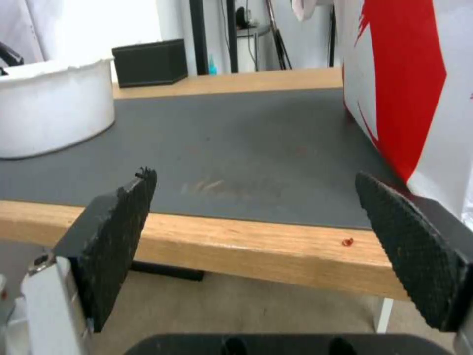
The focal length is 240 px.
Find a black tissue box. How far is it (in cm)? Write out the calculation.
Position in the image: (158, 63)
Endpoints: (116, 69), (186, 60)
Apparent span = sqrt((186 - 116)^2 + (69 - 60)^2) = 71 px
Real span: about 22.6 cm
Distance from the camera = focal length * real span / apparent span = 240 * 22.6 / 71 = 76.4 cm
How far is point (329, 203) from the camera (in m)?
0.213
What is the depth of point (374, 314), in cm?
101.3
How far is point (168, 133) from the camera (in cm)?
40.1
